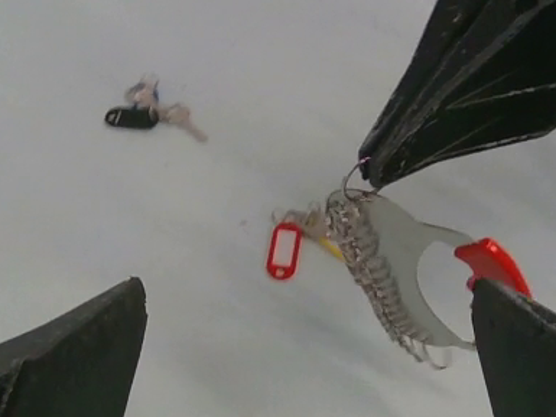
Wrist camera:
How far must the arm move sideways so the gripper is aligned with the silver key near (174, 114)? In centimeters, please.
Answer:
I'd say 11.9 cm to the left.
